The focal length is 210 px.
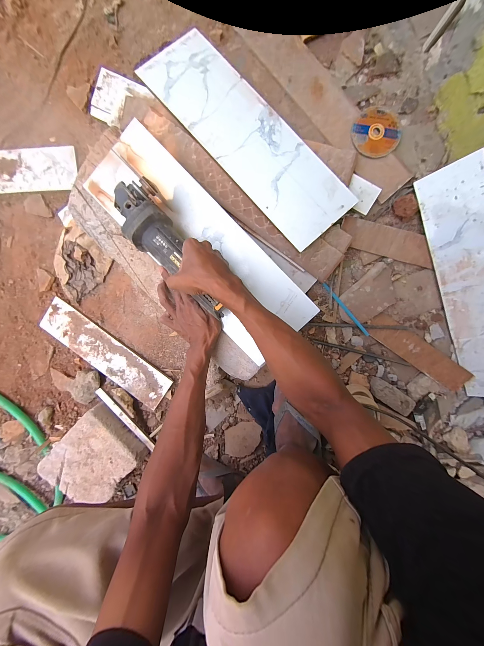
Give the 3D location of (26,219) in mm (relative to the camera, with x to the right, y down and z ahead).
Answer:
(-554, -266, 542)

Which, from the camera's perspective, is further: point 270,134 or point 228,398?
point 228,398

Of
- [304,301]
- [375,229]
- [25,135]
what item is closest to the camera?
[304,301]

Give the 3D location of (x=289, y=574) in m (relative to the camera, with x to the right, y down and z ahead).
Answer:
(0.027, 0.139, 0.117)

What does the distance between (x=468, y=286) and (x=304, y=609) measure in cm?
58.3

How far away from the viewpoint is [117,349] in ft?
1.83

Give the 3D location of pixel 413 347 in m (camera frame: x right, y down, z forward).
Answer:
(0.393, 0.055, 0.484)

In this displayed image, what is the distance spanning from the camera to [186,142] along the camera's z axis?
42.5cm

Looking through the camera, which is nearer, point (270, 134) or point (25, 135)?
point (270, 134)

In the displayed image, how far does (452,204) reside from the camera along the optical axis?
406 millimetres

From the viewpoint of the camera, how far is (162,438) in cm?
31.6

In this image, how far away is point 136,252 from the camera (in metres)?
0.43

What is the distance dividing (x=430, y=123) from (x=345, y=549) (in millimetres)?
695

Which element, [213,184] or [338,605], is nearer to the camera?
[338,605]

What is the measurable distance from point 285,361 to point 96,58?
0.79m

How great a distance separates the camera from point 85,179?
42.0 cm

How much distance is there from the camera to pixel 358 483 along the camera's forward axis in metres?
0.17

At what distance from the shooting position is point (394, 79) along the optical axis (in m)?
0.43

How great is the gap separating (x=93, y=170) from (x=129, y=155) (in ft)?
0.27

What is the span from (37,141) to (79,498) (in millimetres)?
903

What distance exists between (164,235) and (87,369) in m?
0.47

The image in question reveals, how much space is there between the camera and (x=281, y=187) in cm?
41.5

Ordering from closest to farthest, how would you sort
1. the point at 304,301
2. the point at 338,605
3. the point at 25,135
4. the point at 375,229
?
1. the point at 338,605
2. the point at 304,301
3. the point at 375,229
4. the point at 25,135
